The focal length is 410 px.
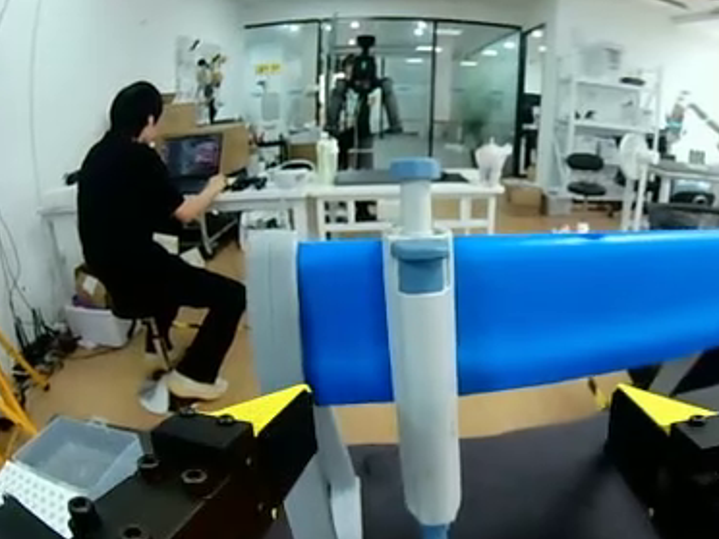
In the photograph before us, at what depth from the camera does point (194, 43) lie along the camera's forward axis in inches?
142.83

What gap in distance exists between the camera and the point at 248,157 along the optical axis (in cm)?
345.7

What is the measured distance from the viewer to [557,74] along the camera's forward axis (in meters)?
3.81

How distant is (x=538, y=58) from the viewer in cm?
459.1

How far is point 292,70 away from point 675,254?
5919mm

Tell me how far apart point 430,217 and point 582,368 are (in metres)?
0.10

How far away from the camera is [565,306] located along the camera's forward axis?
0.16 metres

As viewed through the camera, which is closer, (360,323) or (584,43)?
(360,323)

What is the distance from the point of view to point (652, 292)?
16.1cm

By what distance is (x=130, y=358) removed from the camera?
1877mm

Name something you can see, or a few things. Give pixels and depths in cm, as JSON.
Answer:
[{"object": "blue stand", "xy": [594, 310], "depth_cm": 16.3}, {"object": "pipette", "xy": [422, 398], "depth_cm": 13.9}]

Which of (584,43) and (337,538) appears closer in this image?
(337,538)

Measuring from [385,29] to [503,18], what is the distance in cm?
166.4

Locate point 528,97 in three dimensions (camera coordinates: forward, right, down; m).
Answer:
(4.986, 2.266, -2.406)

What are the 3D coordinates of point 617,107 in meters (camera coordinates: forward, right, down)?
(3.747, 2.875, -1.877)

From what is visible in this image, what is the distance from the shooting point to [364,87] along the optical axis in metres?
2.75

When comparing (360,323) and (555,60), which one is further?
(555,60)

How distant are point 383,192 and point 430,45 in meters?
4.46
